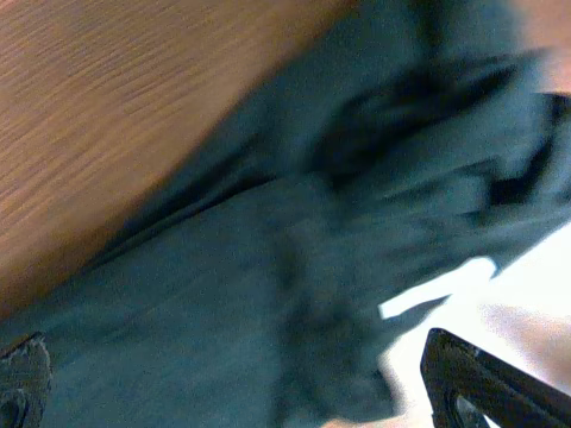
### By how much should the gripper move forward to bring its tips level with the dark cloth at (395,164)?
A: 15.5 cm B: 28.5 cm
A

### For the next grasp on the dark cloth, shift left or shift right?
A: right B: left
A

